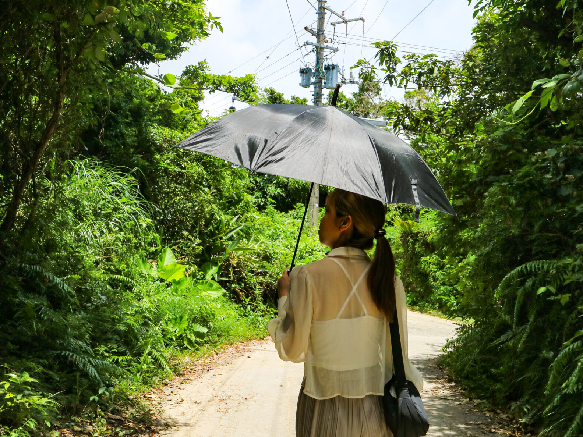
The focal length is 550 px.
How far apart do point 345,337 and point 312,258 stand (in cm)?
1441

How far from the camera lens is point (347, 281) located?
7.82 feet

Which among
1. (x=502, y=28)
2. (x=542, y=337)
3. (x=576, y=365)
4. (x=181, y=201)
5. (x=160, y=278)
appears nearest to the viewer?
(x=576, y=365)

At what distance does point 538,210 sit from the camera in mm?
6161

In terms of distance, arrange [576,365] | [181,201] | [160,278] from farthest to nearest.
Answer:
[181,201]
[160,278]
[576,365]

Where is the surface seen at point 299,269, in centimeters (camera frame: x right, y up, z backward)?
(3, -21, -231)

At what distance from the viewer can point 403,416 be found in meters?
2.33

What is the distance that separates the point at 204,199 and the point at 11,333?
8298mm

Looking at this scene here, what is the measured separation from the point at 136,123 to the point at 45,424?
10.4 metres

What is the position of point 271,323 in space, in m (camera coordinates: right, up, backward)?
(-0.09, -0.45, -2.34)

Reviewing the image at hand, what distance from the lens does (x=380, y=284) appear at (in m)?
2.37

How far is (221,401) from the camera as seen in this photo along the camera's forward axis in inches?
272

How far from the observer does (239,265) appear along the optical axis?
13626 mm

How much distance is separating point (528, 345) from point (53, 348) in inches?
206

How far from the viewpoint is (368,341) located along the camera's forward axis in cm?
240

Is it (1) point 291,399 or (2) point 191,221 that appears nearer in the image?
(1) point 291,399

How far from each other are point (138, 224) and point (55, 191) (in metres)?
3.64

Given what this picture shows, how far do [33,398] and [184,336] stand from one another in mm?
4990

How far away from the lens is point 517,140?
687 centimetres

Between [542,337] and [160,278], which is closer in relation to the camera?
[542,337]

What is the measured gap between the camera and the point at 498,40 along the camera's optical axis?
850 centimetres

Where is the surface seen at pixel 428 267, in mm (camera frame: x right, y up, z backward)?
(4962, -1772, -20230)

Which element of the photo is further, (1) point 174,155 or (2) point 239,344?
(1) point 174,155
